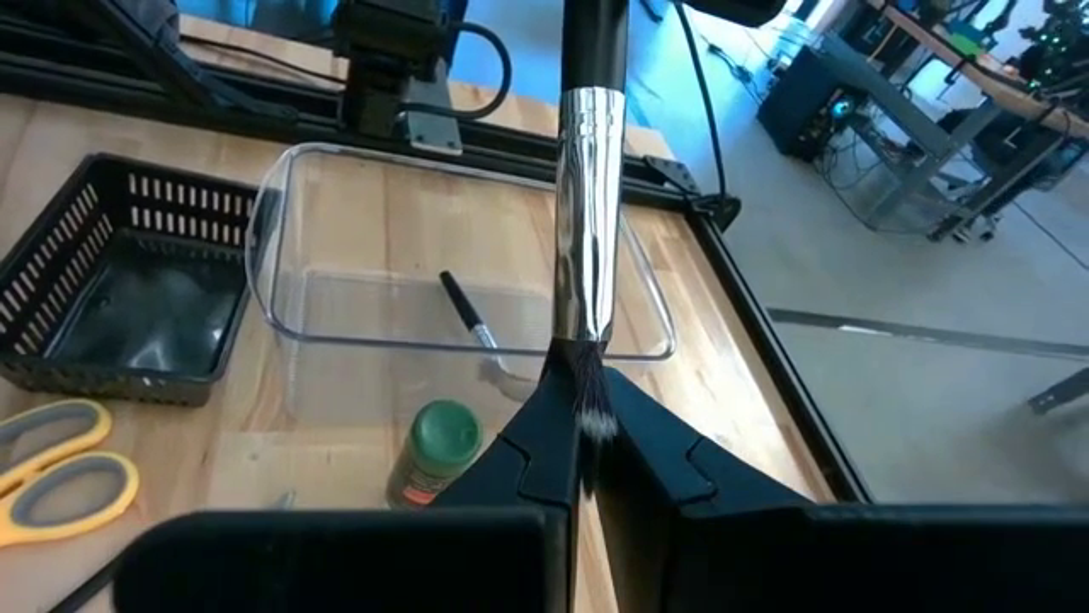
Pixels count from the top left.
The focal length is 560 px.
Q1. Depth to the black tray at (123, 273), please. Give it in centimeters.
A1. It's roughly 35.0 cm from the lens.

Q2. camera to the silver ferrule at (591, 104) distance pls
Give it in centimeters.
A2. The depth is 10.5 cm.

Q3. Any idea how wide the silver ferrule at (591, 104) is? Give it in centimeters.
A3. Just about 1.2 cm.

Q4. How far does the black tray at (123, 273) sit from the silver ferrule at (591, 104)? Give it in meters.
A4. About 0.370 m apart.

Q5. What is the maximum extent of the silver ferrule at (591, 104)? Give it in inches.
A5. around 1.9 in

